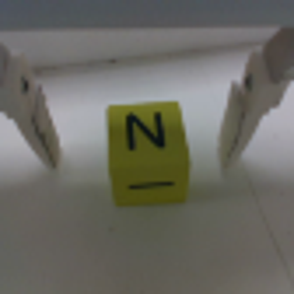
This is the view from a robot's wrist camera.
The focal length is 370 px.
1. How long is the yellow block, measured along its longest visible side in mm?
Looks like 44 millimetres.
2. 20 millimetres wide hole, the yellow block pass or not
no
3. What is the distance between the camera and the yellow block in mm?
Around 149 millimetres.
